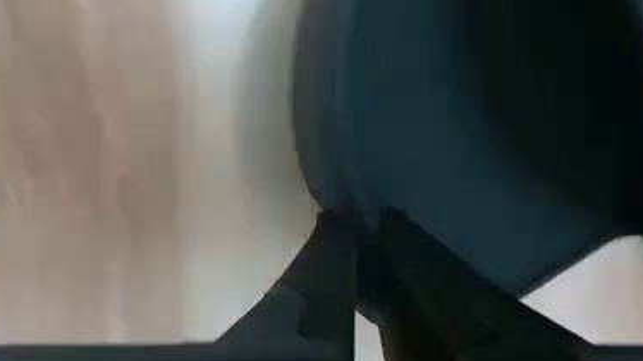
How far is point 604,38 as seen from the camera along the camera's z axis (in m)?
0.117

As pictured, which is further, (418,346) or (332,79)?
(332,79)

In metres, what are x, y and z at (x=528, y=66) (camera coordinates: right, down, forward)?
(0.045, -0.025, 0.121)

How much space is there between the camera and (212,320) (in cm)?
12.3

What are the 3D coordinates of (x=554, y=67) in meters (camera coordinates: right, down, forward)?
(0.051, -0.025, 0.121)

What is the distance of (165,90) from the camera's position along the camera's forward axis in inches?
4.15

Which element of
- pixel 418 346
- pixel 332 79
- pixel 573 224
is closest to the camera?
pixel 418 346

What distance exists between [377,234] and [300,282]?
0.077 ft

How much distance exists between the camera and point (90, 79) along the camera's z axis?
10.0cm

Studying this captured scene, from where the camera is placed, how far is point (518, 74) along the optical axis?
4.77 inches

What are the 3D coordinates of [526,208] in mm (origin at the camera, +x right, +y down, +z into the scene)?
(48, 6, 132)

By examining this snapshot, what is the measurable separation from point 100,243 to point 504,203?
0.088 m

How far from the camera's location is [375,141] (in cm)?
11.3

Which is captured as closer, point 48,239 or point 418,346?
point 418,346

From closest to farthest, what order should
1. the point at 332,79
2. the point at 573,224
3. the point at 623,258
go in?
the point at 332,79, the point at 573,224, the point at 623,258

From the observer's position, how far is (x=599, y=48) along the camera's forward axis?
4.66 inches

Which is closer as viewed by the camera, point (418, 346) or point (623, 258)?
point (418, 346)

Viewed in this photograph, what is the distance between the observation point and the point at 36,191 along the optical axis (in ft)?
0.337

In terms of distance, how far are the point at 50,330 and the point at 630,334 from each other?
15.8 cm

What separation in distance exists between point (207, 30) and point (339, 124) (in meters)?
0.031

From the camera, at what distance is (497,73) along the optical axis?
12.0 cm

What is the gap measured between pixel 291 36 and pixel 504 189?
2.35 inches
